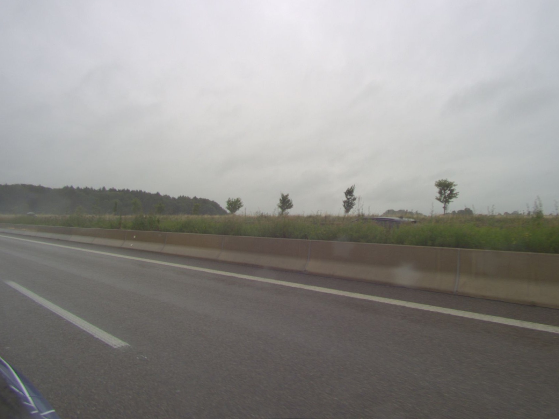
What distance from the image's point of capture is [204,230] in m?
12.2

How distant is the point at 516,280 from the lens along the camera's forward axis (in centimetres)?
547

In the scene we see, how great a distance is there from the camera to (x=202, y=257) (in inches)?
448

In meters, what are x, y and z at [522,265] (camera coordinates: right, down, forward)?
(3.95, 0.89, 5.48)

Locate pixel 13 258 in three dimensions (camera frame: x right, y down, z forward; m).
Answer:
(-9.42, 1.68, 12.85)

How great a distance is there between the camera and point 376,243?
733cm

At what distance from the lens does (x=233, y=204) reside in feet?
166

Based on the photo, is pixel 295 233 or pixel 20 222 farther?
pixel 20 222

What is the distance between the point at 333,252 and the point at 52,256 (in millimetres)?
11208

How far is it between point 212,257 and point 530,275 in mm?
8282

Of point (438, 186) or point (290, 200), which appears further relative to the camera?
point (290, 200)

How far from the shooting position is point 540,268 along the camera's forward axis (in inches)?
209

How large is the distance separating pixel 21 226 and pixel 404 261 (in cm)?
3134

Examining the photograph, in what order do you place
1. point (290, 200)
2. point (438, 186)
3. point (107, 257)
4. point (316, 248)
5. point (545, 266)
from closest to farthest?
point (545, 266), point (316, 248), point (107, 257), point (438, 186), point (290, 200)

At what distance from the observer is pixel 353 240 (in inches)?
321

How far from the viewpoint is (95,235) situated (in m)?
18.2

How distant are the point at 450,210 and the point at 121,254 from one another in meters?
23.7

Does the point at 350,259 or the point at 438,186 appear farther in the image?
the point at 438,186

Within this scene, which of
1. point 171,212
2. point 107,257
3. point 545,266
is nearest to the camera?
point 545,266

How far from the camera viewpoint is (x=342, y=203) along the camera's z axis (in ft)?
123

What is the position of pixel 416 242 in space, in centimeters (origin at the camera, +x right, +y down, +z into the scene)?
(282, 67, 705)

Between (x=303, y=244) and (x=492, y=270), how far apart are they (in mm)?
4261

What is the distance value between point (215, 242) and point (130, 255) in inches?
166
